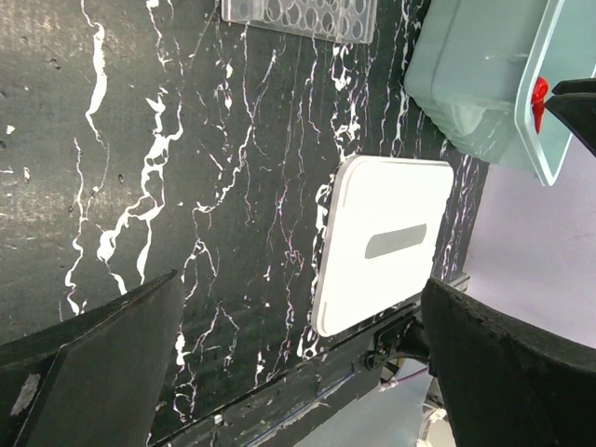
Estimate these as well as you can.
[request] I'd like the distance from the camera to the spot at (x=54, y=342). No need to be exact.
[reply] The camera is 8 cm from the spot at (x=54, y=342).
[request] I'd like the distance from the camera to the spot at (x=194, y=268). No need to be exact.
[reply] The camera is 32 cm from the spot at (x=194, y=268).
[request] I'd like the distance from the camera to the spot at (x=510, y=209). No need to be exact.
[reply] The camera is 80 cm from the spot at (x=510, y=209).
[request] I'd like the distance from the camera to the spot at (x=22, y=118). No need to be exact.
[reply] The camera is 21 cm from the spot at (x=22, y=118).
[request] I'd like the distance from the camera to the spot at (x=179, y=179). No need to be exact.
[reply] The camera is 28 cm from the spot at (x=179, y=179).
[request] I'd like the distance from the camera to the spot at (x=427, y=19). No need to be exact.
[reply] The camera is 46 cm from the spot at (x=427, y=19).
